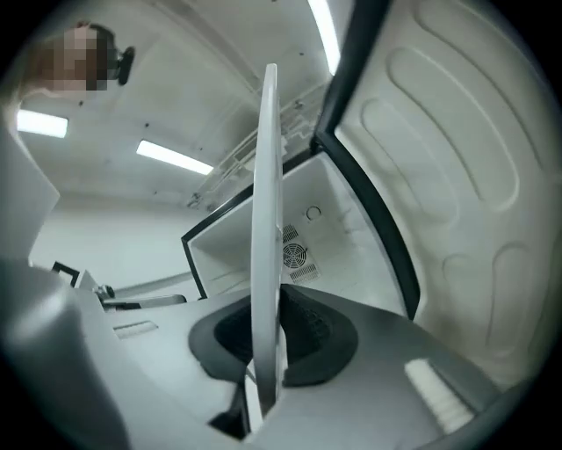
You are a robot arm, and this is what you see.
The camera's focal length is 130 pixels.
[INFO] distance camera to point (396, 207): 12cm
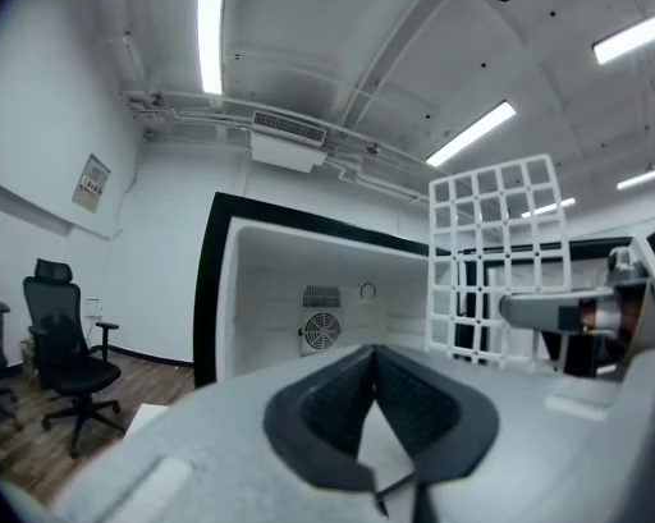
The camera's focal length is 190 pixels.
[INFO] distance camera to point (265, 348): 37cm
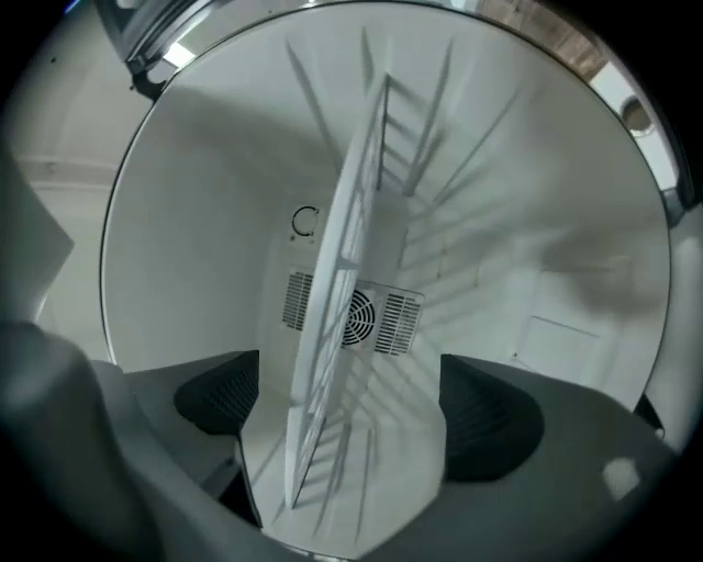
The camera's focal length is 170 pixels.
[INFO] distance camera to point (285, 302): 24cm
